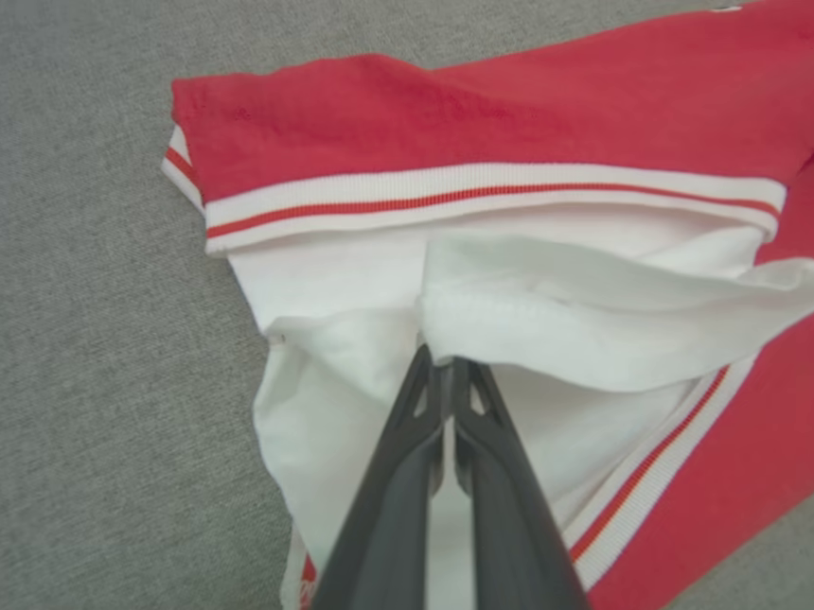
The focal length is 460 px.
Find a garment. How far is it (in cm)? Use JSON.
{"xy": [586, 206], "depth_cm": 14.8}
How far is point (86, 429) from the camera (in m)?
0.133
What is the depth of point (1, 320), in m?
0.138
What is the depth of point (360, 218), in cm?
14.3
